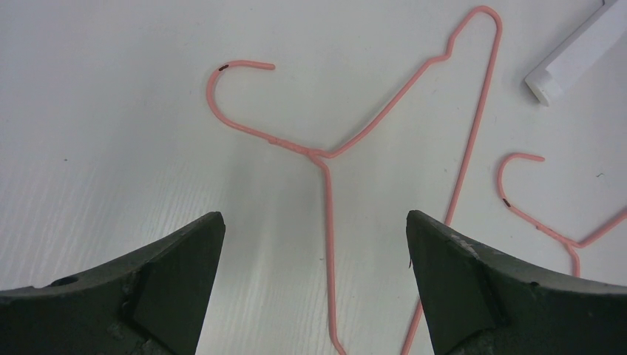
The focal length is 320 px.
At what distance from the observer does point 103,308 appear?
0.065 m

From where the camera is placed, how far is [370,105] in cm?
26.1

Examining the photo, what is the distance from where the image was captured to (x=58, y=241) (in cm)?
20.2

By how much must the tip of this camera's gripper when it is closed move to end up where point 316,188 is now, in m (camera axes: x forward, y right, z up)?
(0.094, 0.001, 0.011)

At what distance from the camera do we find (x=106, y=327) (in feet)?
0.217

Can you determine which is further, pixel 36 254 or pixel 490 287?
pixel 36 254

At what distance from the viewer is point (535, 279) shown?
71 mm

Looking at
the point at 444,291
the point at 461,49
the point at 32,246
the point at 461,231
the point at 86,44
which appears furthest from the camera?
the point at 461,49

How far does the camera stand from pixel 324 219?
0.241 meters

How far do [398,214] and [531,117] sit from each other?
6.50 inches

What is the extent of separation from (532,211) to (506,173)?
0.137 ft

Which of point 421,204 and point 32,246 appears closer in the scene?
point 32,246

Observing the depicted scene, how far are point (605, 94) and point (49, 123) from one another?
48.3 cm

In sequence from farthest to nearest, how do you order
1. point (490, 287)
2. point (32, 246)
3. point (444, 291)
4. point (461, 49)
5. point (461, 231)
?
point (461, 49)
point (461, 231)
point (32, 246)
point (444, 291)
point (490, 287)

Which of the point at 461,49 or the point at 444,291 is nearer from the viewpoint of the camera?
the point at 444,291

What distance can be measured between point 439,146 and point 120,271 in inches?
9.82

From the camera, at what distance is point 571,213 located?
0.956 ft

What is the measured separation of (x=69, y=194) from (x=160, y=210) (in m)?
0.057

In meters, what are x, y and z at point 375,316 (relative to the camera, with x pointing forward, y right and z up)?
(0.240, 0.043, -0.105)

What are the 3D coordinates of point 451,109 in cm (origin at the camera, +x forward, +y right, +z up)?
(27.8, 11.6, 6.0)

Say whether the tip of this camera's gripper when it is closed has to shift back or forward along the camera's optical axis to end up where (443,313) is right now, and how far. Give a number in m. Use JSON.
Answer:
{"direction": "back", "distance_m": 0.042}

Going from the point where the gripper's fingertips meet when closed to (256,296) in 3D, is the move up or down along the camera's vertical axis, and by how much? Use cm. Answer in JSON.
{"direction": "down", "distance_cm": 6.5}

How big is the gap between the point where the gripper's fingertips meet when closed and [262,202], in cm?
9.2

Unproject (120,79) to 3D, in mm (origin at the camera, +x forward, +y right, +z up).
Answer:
(223, -140, 70)

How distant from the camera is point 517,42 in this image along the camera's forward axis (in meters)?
0.303

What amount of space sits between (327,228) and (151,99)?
6.19 inches

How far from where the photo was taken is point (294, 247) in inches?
9.21
